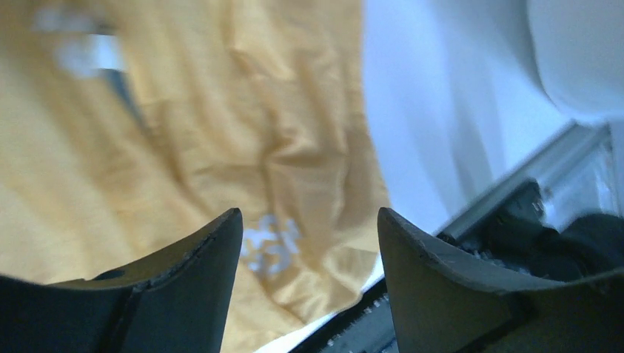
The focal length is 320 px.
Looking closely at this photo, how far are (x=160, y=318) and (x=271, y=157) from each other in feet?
0.721

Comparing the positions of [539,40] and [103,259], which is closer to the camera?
[103,259]

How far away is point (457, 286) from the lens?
0.225 feet

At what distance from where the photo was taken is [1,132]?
205 millimetres

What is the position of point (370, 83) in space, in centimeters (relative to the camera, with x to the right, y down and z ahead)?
(5.9, -9.4, 32.1)

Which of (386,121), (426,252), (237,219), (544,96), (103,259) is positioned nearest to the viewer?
(426,252)

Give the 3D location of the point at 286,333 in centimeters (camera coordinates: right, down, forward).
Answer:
(-2.5, 15.3, 30.9)

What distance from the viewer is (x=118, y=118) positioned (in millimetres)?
231

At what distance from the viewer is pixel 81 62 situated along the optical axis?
0.218 metres

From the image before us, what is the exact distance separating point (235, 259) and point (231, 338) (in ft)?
0.648

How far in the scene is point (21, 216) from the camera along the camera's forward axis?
215mm

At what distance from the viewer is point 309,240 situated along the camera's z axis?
0.314 m

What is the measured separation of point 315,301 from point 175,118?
0.724 feet

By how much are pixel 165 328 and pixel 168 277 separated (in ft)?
0.037

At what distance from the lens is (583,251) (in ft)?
1.008

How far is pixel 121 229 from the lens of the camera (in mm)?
243

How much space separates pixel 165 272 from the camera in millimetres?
76

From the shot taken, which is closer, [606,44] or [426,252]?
[426,252]

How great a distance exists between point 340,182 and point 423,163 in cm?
11.2

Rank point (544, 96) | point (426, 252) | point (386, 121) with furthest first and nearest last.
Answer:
1. point (544, 96)
2. point (386, 121)
3. point (426, 252)

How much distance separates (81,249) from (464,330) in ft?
0.861

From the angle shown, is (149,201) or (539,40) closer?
(149,201)

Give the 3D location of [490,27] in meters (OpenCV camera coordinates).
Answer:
(0.217, -0.182, 0.383)
